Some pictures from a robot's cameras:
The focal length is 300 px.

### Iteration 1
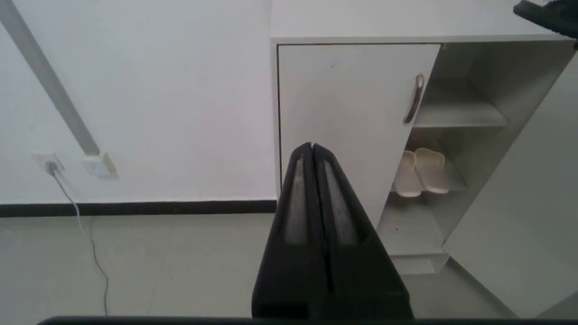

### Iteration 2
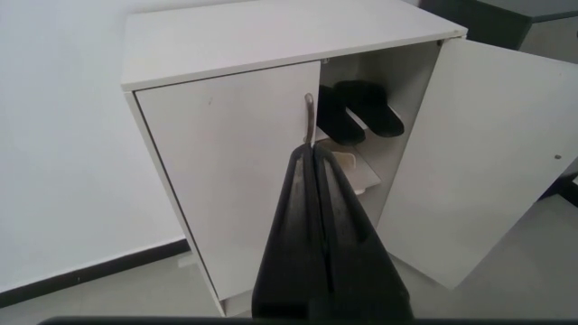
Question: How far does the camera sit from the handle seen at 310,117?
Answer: 18.9 in.

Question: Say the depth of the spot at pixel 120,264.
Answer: 40.3 in.

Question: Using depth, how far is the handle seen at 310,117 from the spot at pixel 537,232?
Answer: 52.1 in.

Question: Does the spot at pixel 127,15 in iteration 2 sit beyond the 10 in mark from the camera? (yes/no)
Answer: Yes.

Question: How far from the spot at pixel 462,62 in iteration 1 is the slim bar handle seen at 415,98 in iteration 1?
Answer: 16.4 in.

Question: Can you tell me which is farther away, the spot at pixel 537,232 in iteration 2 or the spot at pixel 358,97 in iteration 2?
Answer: The spot at pixel 537,232 in iteration 2.

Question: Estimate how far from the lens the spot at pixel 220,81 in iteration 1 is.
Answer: 32.6 in.

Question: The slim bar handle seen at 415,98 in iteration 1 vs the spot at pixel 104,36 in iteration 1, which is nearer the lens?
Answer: The slim bar handle seen at 415,98 in iteration 1.

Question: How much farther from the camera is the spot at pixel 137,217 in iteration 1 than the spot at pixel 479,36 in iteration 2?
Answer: 22.5 in.

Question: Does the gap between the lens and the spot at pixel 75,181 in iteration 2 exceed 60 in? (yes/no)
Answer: No.

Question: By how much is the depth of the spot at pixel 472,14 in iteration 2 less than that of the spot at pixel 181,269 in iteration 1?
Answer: 16.6 in.

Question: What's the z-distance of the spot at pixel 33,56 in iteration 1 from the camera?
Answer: 29.7 in.

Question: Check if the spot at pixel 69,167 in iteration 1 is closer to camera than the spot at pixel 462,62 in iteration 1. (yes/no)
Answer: No.

